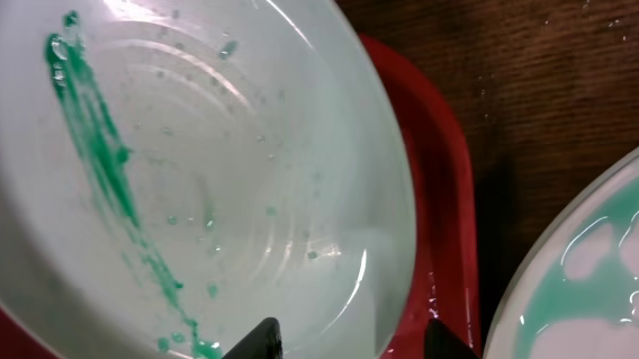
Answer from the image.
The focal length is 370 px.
Prompt: How far from the tips of my gripper is the plate seen at (601, 339)? Measure in metres.
Response: 0.078

